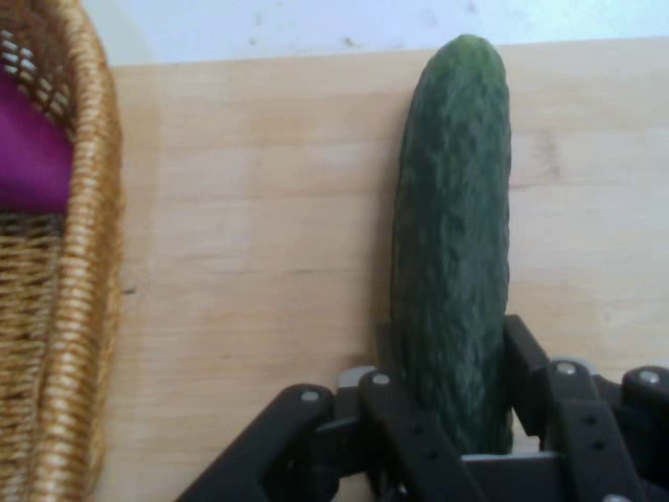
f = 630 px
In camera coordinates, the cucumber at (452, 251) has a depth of 173 mm.
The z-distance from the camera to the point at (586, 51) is 270 mm.
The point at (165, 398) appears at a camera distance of 220 mm.
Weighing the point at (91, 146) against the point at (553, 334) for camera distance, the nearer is the point at (91, 146).
